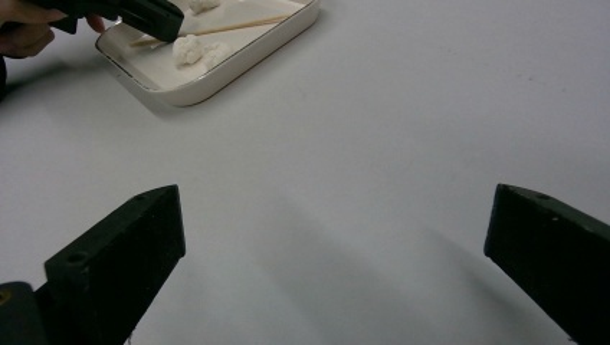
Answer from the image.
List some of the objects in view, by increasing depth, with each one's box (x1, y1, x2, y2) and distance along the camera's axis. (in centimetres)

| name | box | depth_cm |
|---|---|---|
| white cotton ball | [203, 42, 233, 69] | 20.9 |
| white cotton ball | [173, 34, 203, 66] | 22.0 |
| white rectangular tray | [96, 0, 319, 106] | 23.8 |
| wooden stick | [129, 14, 289, 47] | 24.4 |

